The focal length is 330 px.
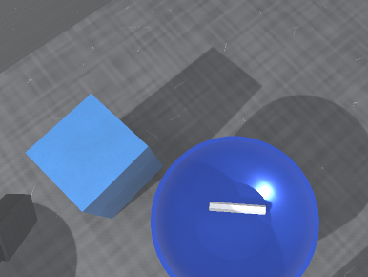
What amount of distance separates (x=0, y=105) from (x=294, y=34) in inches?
9.62

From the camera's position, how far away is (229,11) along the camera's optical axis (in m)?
0.28

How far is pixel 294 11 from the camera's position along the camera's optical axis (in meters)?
0.28

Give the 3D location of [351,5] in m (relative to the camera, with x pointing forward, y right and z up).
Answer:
(0.271, 0.146, 0.116)

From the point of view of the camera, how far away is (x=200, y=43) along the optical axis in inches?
10.85

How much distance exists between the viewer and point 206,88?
262mm

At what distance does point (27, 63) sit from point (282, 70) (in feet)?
0.69

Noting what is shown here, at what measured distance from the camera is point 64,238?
239 mm

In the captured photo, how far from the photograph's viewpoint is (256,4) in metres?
0.28

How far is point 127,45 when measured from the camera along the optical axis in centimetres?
28.2

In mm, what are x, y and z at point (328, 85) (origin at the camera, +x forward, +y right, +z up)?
(251, 116, 43)

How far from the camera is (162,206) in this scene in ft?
0.69
